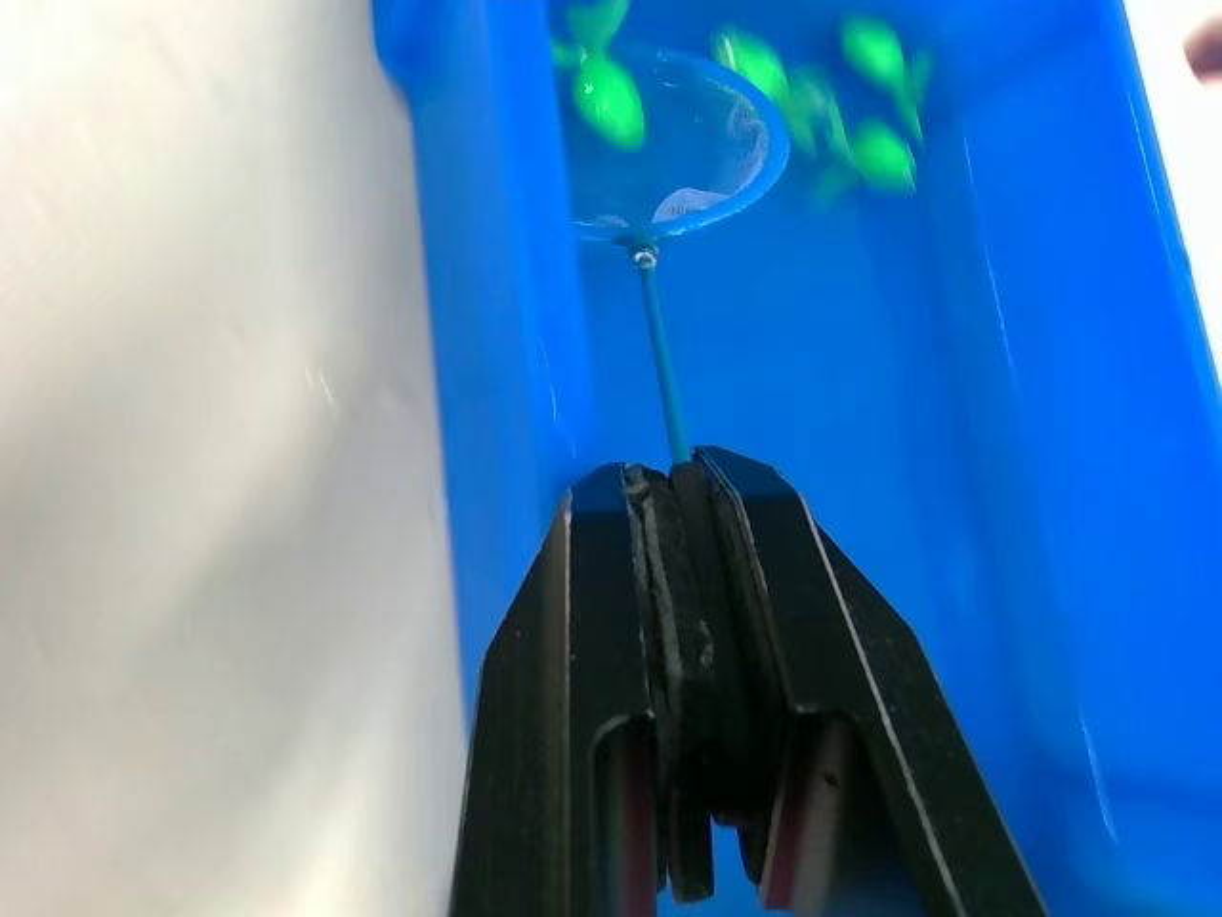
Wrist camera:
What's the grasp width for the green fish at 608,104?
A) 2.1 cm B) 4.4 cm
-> A
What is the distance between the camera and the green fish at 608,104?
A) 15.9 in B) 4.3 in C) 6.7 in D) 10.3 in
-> C
